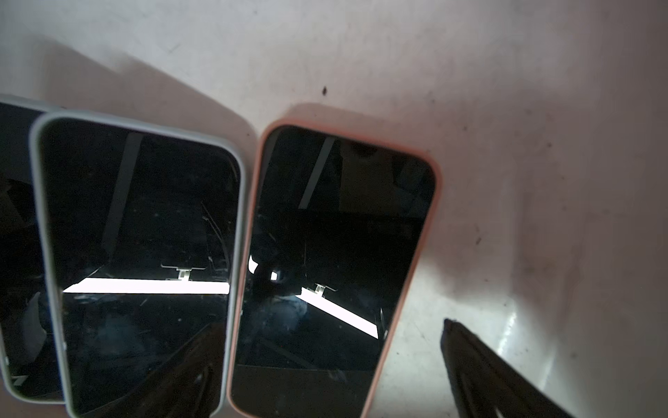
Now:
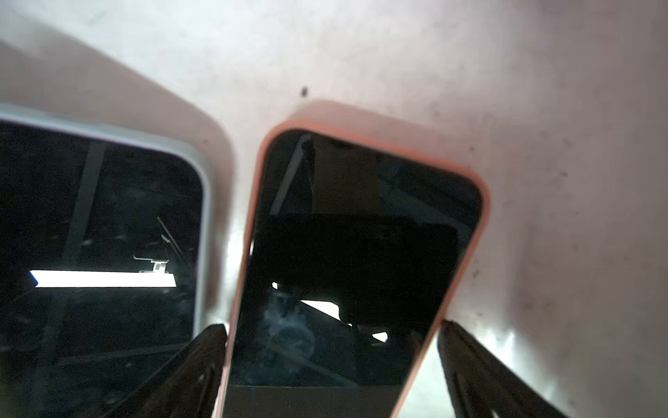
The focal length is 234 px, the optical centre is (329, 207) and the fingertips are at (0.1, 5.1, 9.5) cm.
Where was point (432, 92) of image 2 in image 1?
[427, 84]
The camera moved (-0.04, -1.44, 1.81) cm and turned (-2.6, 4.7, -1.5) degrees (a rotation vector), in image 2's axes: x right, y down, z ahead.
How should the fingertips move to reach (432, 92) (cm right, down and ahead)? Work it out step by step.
Same point in image 1: (427, 84)
Lens distortion: small
Without the rotation = (427, 84) rotated by (2.6, -4.7, 1.5) degrees = (410, 77)
Shift in x = 410 - 432 = -22 px
Pixels from centre = 410 - 329 = 81 px
Depth = (focal length × move right - pixels from centre × move ahead) / shift = (234 × (-0.04) - 81 × 1.81) / (-22) = (-9.36 - 146.61) / (-22) = -155.97 / (-22) = 7.1 cm
Right of the camera ≈ 3.1 cm
Down from the camera ≈ -3.2 cm
Offset = (right, down, depth) - fingertips = (3.1, -3.2, 7.1) - (0.1, 5.1, 9.5) = (3.0, -8.3, -2.4) cm
Between the fingers? no
